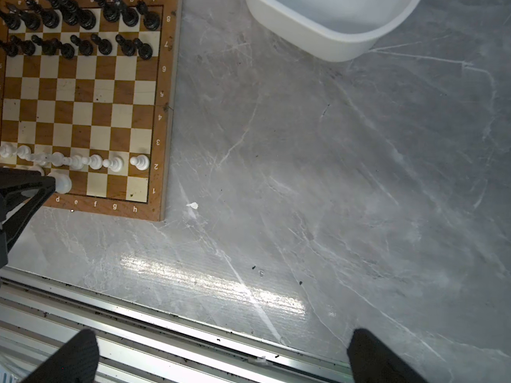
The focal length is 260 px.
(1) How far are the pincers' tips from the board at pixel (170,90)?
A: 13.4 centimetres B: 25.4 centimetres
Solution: B
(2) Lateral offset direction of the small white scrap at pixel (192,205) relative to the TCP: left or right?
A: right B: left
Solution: B
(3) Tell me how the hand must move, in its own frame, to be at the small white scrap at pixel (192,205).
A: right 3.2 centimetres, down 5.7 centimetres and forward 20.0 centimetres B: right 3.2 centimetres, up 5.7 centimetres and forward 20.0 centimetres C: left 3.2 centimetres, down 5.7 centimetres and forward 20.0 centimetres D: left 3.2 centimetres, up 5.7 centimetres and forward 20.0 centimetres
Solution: C
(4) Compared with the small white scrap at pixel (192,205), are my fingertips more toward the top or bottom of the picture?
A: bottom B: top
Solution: A
